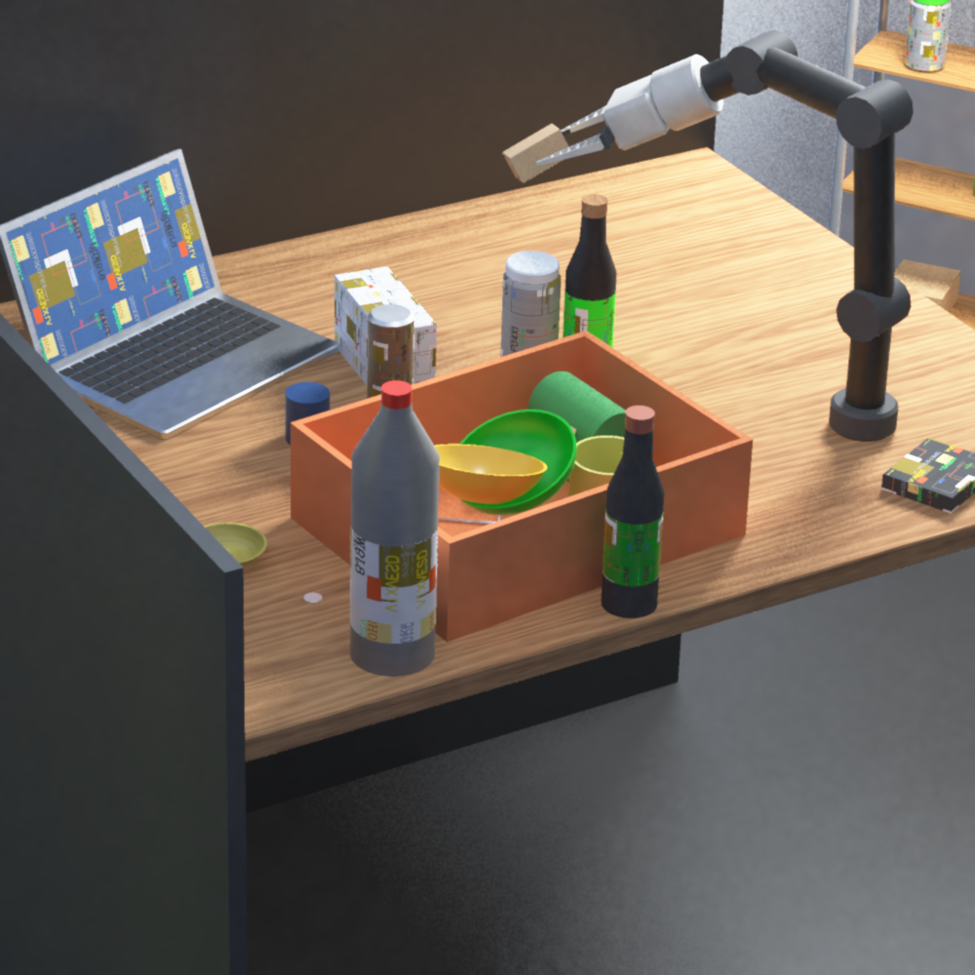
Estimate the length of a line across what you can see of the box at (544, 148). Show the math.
Real size ≈ 7.4 cm
Endpoints: (510, 168), (563, 137)
Apparent size = sqrt((563 - 510)^2 + (168 - 137)^2) = 61 px
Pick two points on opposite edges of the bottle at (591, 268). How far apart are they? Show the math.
Real size ≈ 16.4 cm
Endpoints: (588, 331), (595, 194)
Apparent size = sqrt((595 - 588)^2 + (331 - 194)^2) = 137 px
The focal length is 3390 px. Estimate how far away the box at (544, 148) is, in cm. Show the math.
Distance from the camera = focal length * real size / apparent size = 3390 * 7.4 / 61 = 411.2 cm
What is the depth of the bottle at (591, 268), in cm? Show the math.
Distance from the camera = focal length * real size / apparent size = 3390 * 16.4 / 137 = 405.8 cm
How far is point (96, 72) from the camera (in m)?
4.069
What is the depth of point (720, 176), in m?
4.525
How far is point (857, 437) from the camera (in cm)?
390.4
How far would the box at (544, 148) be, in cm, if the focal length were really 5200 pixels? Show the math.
Distance from the camera = focal length * real size / apparent size = 5200 * 7.4 / 61 = 630.8 cm
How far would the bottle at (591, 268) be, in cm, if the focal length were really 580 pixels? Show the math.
Distance from the camera = focal length * real size / apparent size = 580 * 16.4 / 137 = 69.4 cm
